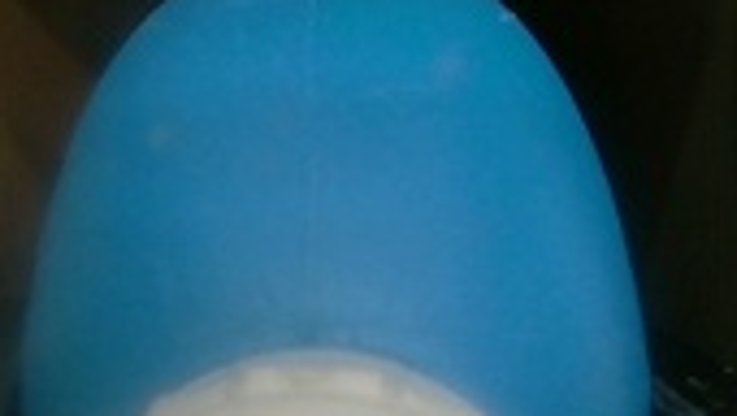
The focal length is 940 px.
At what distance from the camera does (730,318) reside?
4.05 inches

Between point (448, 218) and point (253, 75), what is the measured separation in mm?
20

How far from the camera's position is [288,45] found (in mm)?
81

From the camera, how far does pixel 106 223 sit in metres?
0.076

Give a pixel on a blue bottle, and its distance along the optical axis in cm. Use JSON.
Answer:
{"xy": [340, 240], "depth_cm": 7.3}

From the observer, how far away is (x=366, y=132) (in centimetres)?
7.7

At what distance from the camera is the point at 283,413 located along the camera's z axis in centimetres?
5.9

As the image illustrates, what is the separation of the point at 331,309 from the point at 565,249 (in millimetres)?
21

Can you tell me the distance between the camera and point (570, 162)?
8.5 cm

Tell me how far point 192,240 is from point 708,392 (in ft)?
0.149

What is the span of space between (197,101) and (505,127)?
1.01 inches

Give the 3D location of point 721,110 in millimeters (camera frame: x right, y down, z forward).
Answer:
(40, -11, 119)

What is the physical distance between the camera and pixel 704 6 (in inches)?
4.85

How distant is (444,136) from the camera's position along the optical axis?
7.9 cm

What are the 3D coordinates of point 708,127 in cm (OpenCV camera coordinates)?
(4.0, -0.9, 12.3)
